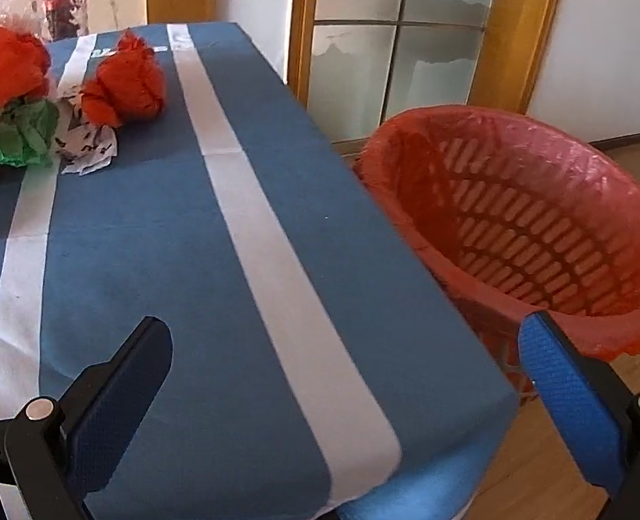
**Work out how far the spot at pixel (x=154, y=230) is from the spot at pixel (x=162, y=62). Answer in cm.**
27.4

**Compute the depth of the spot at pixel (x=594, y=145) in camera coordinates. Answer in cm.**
186.9

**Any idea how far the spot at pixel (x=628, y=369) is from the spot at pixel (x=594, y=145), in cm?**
141.6

